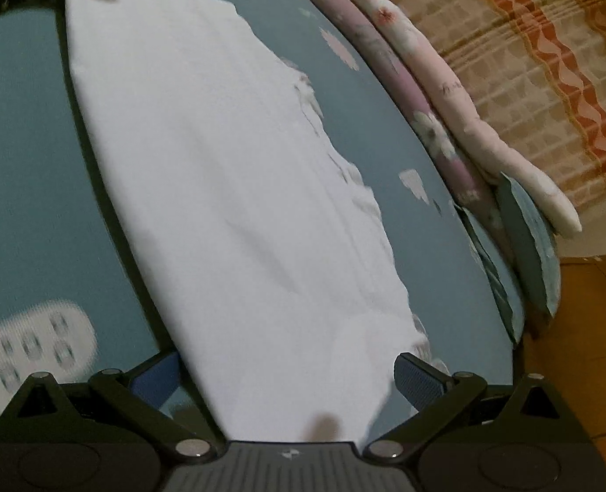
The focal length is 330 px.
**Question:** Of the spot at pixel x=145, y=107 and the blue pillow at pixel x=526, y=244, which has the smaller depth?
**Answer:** spot at pixel x=145, y=107

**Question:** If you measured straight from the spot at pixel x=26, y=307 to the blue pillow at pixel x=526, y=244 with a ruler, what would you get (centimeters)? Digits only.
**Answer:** 96.9

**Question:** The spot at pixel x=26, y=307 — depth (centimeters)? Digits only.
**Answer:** 9.7

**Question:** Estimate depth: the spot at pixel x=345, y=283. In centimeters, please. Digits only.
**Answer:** 25.1

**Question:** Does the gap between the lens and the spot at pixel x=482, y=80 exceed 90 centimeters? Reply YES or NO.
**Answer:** YES

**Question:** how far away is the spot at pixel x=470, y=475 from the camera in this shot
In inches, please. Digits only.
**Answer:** 1.7

